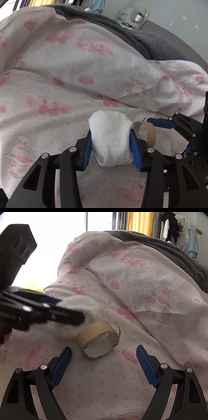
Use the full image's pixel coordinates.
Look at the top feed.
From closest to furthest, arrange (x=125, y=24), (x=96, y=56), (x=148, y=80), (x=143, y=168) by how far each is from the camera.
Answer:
(x=143, y=168) → (x=96, y=56) → (x=148, y=80) → (x=125, y=24)

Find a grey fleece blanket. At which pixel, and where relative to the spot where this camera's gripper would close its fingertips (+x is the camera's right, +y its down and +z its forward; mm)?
(152,41), offset (143, -244, 117)

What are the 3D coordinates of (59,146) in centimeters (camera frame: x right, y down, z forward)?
(-5.5, 5.2, 10.5)

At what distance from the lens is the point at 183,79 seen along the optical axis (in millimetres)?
213

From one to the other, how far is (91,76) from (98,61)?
33 millimetres

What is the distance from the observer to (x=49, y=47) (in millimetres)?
152

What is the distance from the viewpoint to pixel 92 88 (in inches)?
7.38

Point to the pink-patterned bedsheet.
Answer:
(64, 89)

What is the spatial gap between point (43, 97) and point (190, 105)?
37.2cm

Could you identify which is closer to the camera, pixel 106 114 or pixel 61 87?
pixel 106 114

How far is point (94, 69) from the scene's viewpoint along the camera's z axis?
0.174 m

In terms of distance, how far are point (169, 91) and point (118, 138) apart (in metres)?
0.207

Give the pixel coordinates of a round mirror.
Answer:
[140,14]

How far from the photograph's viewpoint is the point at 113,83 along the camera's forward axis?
188mm

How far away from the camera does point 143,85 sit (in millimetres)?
197

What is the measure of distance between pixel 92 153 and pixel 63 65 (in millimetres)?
155

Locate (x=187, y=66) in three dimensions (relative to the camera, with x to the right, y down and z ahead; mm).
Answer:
(228, -107, 186)

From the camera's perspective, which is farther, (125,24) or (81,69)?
(125,24)

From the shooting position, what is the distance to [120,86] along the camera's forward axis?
19.3 cm

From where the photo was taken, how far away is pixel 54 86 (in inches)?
6.99
